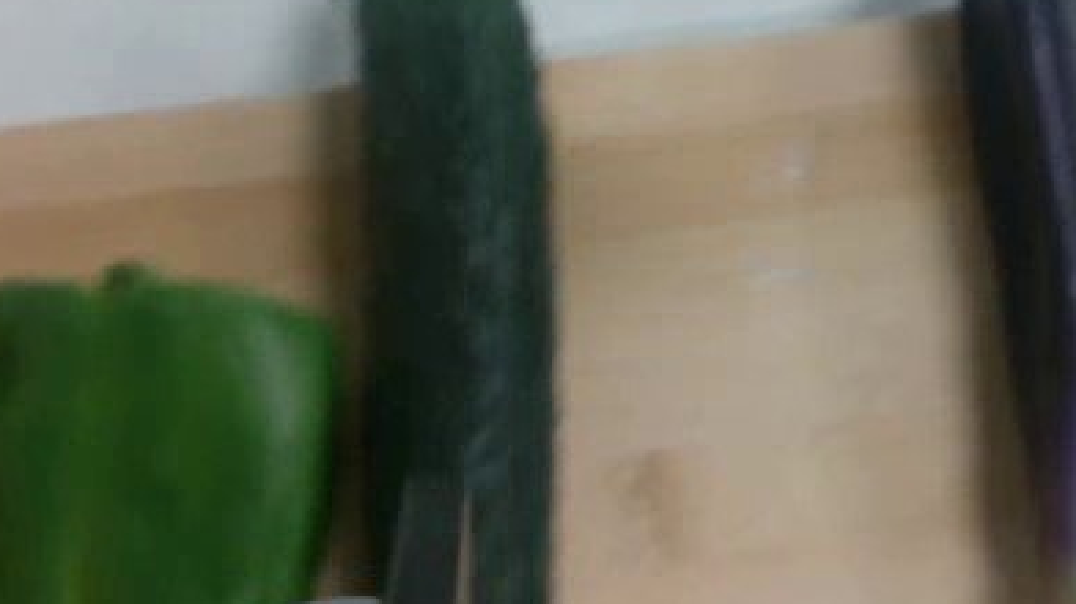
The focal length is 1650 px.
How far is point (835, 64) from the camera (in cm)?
36.4
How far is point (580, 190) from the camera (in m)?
0.35
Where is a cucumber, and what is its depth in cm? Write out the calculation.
Location: (457, 196)
Edge pixels: (369, 273), (550, 270)
Apparent size = sqrt((550 - 369)**2 + (273 - 270)**2) = 181 px
True size ~ 3.4 cm
Distance from the camera = focal length * true size / apparent size = 1650 * 3.4 / 181 = 31.0 cm
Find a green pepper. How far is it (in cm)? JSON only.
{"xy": [141, 501], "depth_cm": 27.3}
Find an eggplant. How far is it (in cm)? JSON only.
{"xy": [1074, 48], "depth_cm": 33.4}
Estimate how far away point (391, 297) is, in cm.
30.3
